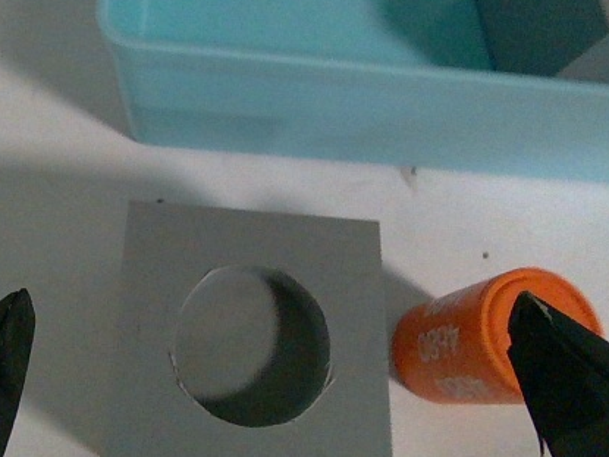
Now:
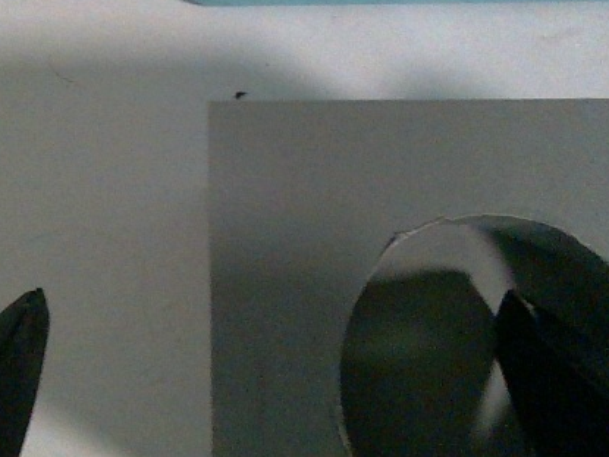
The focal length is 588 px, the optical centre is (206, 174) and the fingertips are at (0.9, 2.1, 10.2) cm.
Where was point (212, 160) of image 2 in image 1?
[126, 229]
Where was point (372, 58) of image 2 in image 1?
[243, 184]
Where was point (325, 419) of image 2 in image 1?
[165, 351]
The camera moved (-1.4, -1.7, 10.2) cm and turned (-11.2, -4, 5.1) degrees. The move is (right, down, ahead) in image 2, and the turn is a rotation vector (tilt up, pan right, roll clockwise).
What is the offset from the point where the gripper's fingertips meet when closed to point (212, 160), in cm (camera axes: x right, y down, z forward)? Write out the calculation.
Match in image 1: (126, 229)
Lens distortion: small
With the camera's turn undone = (126, 229) rotated by (11.2, 4, -5.1) degrees = (168, 119)
Disparity in x = 168 − 212 = -44 px
Pixels from centre = 168 − 206 = -38 px
Depth = (focal length × move right − pixels from centre × move ahead) / disparity = (588 × (-1.4) − (-38) × 10.2) / (-44) = (-823.2 − (-387.6)) / (-44) = -435.6 / (-44) = 9.9 cm
Right of the camera = (x − centre x) × depth / focal length = (212 − 206) × 9.9 / 588 = 0.1 cm
Down from the camera = (y − centre y) × depth / focal length = (160 − 174) × 9.9 / 588 = -0.2 cm
Offset = (right, down, depth) − fingertips = (0.1, -0.2, 9.9) − (0.9, 2.1, 10.2) = (-0.8, -2.3, -0.3) cm
Between the fingers? no
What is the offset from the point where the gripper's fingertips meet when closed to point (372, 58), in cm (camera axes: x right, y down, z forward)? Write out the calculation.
Match in image 1: (243, 184)
Lens distortion: small
With the camera's turn undone = (243, 184) rotated by (11.2, 4, -5.1) degrees = (281, 62)
Disparity in x = 281 − 372 = -91 px
Pixels from centre = 281 − 206 = 75 px
Depth = (focal length × move right − pixels from centre × move ahead) / disparity = (588 × (-1.4) − 75 × 10.2) / (-91) = (-823.2 − 765) / (-91) = -1588.2 / (-91) = 17.5 cm
Right of the camera = (x − centre x) × depth / focal length = (372 − 206) × 17.5 / 588 = 4.9 cm
Down from the camera = (y − centre y) × depth / focal length = (58 − 174) × 17.5 / 588 = -3.5 cm
Offset = (right, down, depth) − fingertips = (4.9, -3.5, 17.5) − (0.9, 2.1, 10.2) = (4.0, -5.6, 7.3) cm
Between the fingers? no
